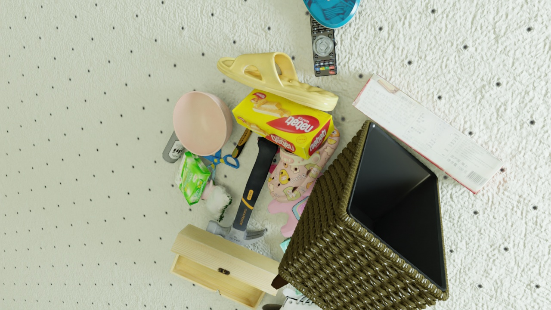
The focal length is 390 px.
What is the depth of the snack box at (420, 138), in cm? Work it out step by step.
Opposite edges: (363, 87), (490, 179)
Physical span across the line of sight ≈ 28.7 cm
Span in the image = √((490 - 363)² + (179 - 87)²) = 157 px
Depth = focal length × physical span / span in the image = 390 × 28.7 / 157 = 71.3 cm
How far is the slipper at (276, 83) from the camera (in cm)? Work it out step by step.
Opposite edges: (218, 60), (338, 100)
Physical span across the line of sight ≈ 25.6 cm
Span in the image = √((338 - 218)² + (100 - 60)²) = 126 px
Depth = focal length × physical span / span in the image = 390 × 25.6 / 126 = 79.2 cm
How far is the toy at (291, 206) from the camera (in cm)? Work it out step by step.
Opposite edges: (315, 181), (290, 236)
Physical span across the line of sight ≈ 13.3 cm
Span in the image = √((315 - 290)² + (236 - 181)²) = 60 px
Depth = focal length × physical span / span in the image = 390 × 13.3 / 60 = 86.5 cm
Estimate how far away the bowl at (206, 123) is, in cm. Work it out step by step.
Opposite edges: (202, 91), (202, 155)
Physical span across the line of sight ≈ 15.0 cm
Span in the image = 155 - 91 = 64 px
Depth = focal length × physical span / span in the image = 390 × 15.0 / 64 = 91.4 cm
